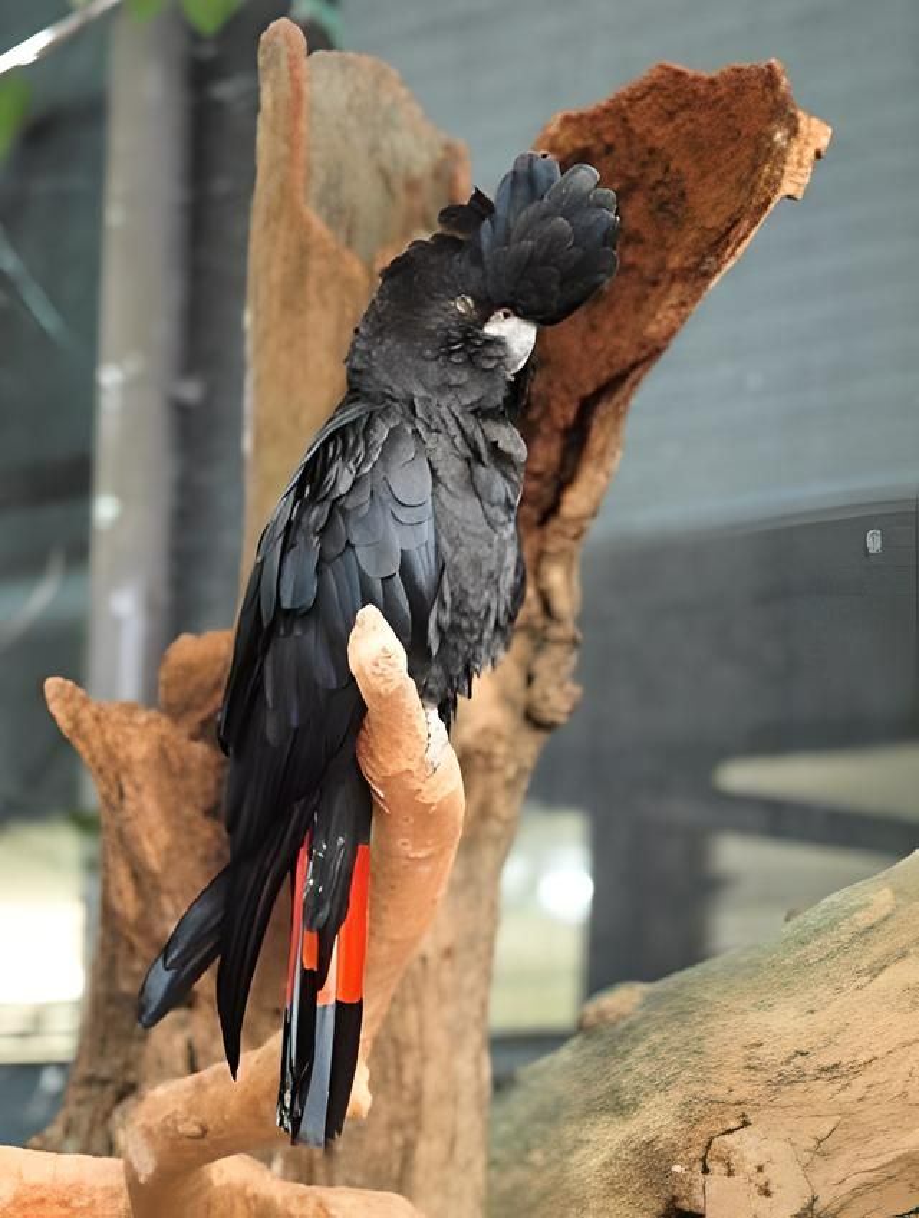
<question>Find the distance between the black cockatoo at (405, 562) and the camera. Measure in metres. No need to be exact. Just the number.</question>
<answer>1.04</answer>
